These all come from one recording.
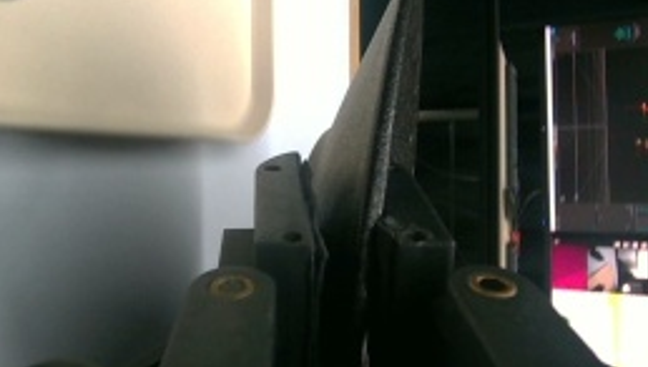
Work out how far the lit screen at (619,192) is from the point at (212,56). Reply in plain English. The real-world distance between the lit screen at (619,192) and the point at (212,56) is approximately 59.7 in.
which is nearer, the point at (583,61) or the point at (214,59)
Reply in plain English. Between the point at (214,59) and the point at (583,61), the nearer to the camera turns out to be the point at (214,59).
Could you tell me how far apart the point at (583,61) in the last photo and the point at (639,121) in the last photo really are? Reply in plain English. Measured point to point, the point at (583,61) in the last photo and the point at (639,121) in the last photo are 8.5 in apart.
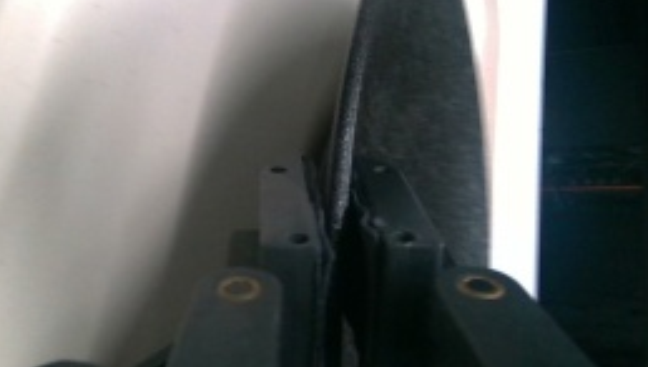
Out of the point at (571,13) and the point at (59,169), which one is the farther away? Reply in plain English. Between the point at (571,13) and the point at (59,169), the one lying at greater depth is the point at (571,13).
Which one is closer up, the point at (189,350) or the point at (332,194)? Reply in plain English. Between the point at (189,350) and the point at (332,194), the lens is nearest to the point at (189,350).
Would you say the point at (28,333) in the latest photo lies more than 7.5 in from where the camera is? no
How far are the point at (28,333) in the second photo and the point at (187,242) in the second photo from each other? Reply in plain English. Between the point at (28,333) in the second photo and the point at (187,242) in the second photo, the distance is 1.5 in.
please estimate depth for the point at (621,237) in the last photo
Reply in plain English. The point at (621,237) in the last photo has a depth from the camera of 68.2 in.
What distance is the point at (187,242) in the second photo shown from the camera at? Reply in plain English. The z-distance from the camera to the point at (187,242) in the second photo shown is 4.7 in.
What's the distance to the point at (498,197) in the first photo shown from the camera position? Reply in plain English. The camera's distance to the point at (498,197) in the first photo shown comes out to 47.7 in.
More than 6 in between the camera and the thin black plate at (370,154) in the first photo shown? no
